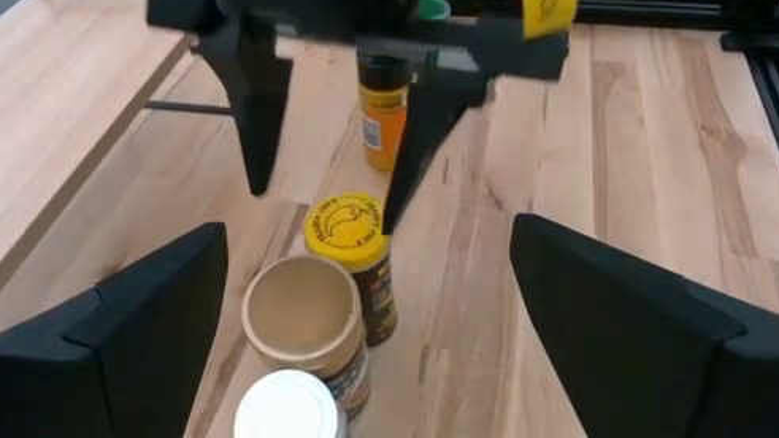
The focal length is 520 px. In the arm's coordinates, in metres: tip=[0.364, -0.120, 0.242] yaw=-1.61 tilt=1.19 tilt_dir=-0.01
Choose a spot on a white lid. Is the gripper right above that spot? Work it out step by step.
White lid: pixel (287, 408)
Where the gripper would land: below the picture
Offset right in the picture: about -0.035 m
Offset up in the picture: about 0.024 m
Picture right, in the arm's axes = (cos(yaw), sin(yaw)) = (cos(-1.61), sin(-1.61)) = (-0.039, -0.999)
Picture up, in the arm's axes = (-sin(yaw), cos(yaw)) = (0.999, -0.039)
Move = offset right * picture right + offset up * picture up = -0.035 * (-0.039, -0.999) + 0.024 * (0.999, -0.039) = (0.025, 0.034) m
Target = tip + move = (0.364, -0.120) + (0.025, 0.034) = (0.389, -0.086) m
Length of the move = sqrt(0.025^2 + 0.034^2) = 0.042 m
Lined up (within 0.02 m)? 0.042 >= 0.02, so no
